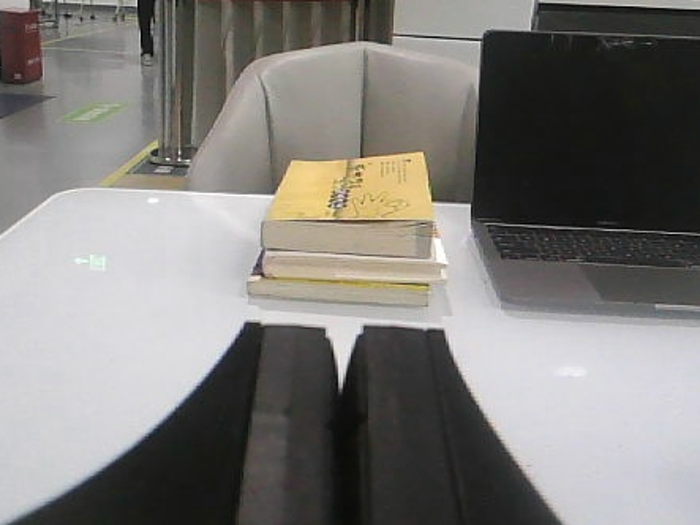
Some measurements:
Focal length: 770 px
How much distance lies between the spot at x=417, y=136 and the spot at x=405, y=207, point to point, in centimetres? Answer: I get 42.1 cm.
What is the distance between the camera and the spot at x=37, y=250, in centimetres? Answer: About 73.1 cm from the camera.
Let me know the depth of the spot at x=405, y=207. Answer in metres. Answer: Looks like 0.665 m.
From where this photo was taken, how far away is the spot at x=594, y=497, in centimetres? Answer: Close to 43.0 cm.
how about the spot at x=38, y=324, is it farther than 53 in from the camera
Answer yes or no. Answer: No
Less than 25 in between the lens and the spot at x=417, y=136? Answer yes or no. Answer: No
